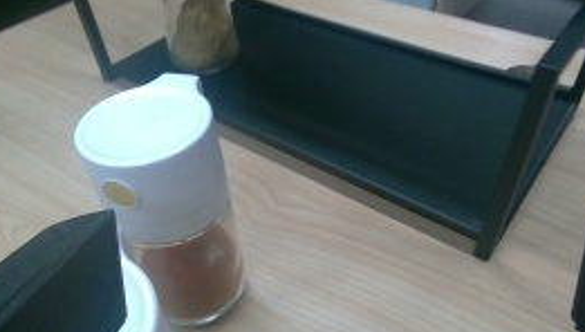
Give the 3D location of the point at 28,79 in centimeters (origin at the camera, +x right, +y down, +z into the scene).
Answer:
(-31.7, -10.3, 59.8)

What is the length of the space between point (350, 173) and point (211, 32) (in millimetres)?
229

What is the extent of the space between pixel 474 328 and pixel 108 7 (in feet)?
2.265

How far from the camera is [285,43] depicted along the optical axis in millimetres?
586

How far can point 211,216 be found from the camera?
26.1cm

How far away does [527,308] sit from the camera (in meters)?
0.308

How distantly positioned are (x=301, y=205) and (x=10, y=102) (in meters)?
0.382

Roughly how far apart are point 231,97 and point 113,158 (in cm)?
29.2

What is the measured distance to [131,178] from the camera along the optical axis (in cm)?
22.3

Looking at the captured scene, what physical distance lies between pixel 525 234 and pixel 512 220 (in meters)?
0.015

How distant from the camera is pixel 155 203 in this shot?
0.235 m

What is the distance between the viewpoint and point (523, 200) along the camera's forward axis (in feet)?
1.253

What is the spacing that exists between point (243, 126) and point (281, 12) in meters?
0.251

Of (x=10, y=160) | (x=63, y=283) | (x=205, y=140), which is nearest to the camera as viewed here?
(x=63, y=283)

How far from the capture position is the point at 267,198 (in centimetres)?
39.9

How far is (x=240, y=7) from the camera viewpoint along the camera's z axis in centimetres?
67.3

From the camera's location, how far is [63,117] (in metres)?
0.528

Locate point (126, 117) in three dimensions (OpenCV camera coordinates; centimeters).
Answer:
(-8.1, -2.3, 24.4)

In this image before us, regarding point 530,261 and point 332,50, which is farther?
point 332,50

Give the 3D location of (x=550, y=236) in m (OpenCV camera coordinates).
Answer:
(0.193, 0.053, 0.357)

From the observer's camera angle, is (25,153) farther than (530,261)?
Yes

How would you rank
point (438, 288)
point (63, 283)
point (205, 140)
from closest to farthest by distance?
point (63, 283)
point (205, 140)
point (438, 288)

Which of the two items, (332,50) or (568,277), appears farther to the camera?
(332,50)
